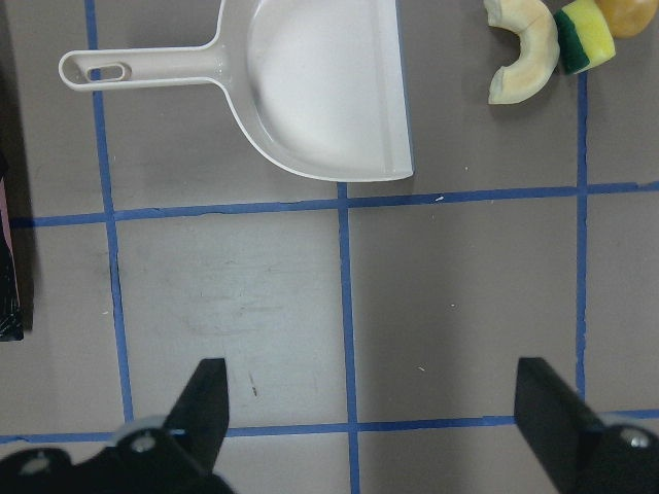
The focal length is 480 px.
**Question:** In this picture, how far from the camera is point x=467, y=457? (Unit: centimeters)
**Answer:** Its depth is about 51.3cm.

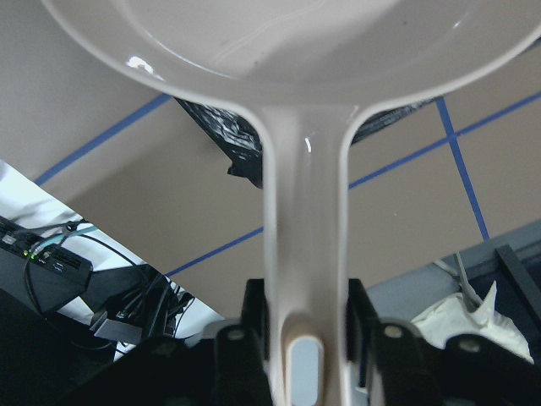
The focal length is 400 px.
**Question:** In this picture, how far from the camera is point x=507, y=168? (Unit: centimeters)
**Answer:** Its depth is about 54.7cm.

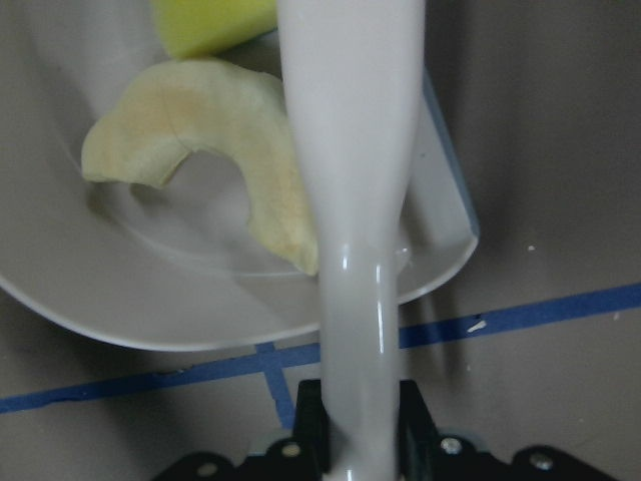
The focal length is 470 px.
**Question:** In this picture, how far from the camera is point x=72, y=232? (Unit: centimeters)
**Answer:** Its depth is about 19.3cm.

